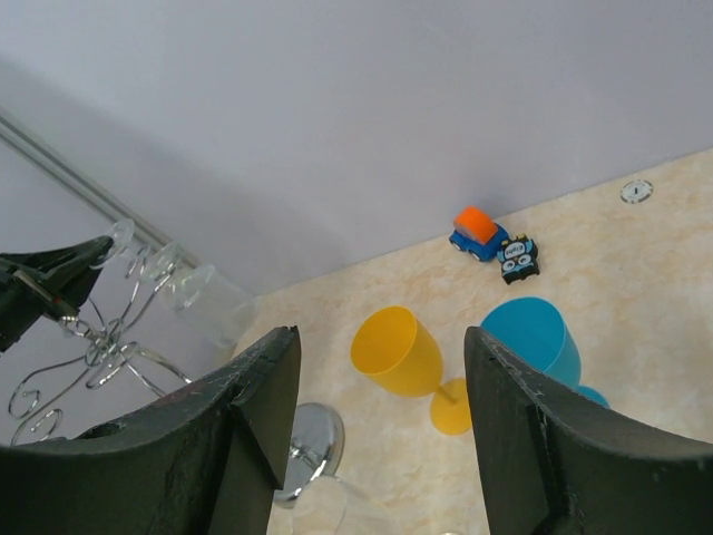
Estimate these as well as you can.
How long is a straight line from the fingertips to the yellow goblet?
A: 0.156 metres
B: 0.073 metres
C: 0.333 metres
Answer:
C: 0.333 metres
